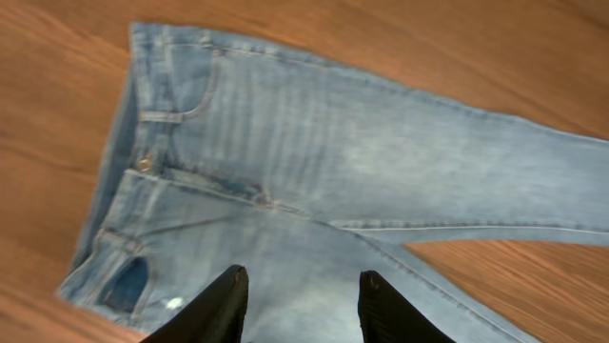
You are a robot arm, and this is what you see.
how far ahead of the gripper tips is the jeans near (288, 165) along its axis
Roughly 31.9 cm

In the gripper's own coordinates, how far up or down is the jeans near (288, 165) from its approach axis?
Down: 10.8 cm

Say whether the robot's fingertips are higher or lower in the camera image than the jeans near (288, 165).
Lower

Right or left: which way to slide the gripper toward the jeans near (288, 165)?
Left

